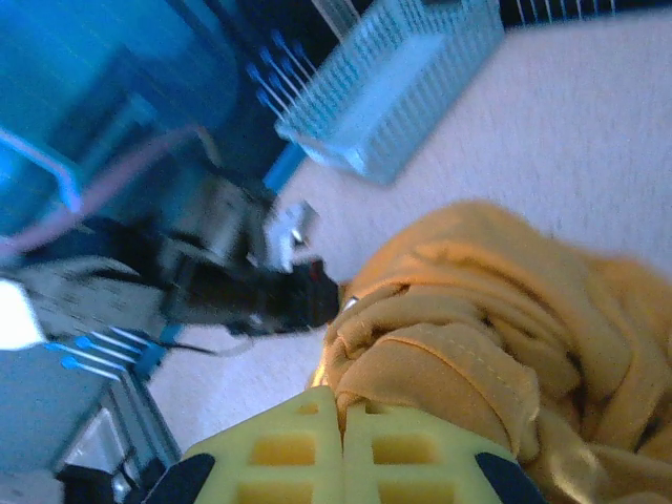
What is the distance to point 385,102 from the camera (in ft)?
2.072

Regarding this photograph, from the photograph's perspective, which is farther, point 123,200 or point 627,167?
point 123,200

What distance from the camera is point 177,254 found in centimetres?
28.3

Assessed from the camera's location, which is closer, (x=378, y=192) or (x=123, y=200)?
(x=378, y=192)

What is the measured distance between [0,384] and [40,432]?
4.31 inches

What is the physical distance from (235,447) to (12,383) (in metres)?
0.733

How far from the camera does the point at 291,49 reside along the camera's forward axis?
717mm

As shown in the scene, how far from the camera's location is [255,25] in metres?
0.669

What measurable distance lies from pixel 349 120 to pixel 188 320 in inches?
18.49

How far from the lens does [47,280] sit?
240mm

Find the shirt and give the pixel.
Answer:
(494, 316)

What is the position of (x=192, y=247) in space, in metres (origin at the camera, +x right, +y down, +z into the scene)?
(-0.100, -0.006, 0.283)

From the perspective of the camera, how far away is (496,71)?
1.732ft

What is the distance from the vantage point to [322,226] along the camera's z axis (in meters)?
0.578

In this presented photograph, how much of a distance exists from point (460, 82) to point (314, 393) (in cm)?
53.9

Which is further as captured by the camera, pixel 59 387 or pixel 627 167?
pixel 59 387

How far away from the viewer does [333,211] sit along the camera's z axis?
0.580 metres

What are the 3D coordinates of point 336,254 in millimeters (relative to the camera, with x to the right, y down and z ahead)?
(-1, -2, 531)
